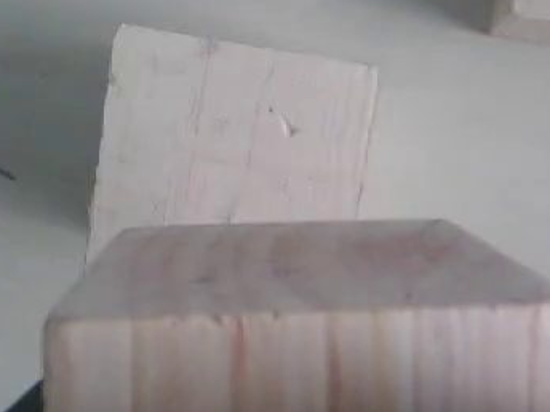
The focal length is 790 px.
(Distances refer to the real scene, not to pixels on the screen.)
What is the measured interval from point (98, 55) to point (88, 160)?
43 mm

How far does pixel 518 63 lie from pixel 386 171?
0.064m

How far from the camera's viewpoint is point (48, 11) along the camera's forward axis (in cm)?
31.9

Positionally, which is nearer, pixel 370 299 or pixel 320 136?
pixel 370 299

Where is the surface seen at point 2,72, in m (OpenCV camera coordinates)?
(-0.111, -0.054, 0.323)

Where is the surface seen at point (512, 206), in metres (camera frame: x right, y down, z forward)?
(0.090, 0.000, 0.299)

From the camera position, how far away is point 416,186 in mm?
304

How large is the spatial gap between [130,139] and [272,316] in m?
0.161

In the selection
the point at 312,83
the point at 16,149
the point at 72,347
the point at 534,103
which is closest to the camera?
the point at 72,347

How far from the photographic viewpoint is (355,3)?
0.302 m

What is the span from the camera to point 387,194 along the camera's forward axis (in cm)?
30.5

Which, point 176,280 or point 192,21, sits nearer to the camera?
point 176,280

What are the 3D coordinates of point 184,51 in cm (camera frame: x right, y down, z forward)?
(-2.7, -4.6, 23.3)

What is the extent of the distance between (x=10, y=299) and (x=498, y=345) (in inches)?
10.96

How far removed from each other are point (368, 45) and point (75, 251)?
0.472 feet

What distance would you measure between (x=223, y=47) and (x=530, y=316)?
0.163 metres

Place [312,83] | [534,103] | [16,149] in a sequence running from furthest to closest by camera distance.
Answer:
[16,149], [534,103], [312,83]

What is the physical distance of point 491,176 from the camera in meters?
0.300

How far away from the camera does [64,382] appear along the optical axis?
0.083m

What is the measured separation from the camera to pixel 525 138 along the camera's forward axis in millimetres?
297

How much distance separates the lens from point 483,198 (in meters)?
0.300

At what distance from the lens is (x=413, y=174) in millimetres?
303

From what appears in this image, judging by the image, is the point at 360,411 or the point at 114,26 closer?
the point at 360,411
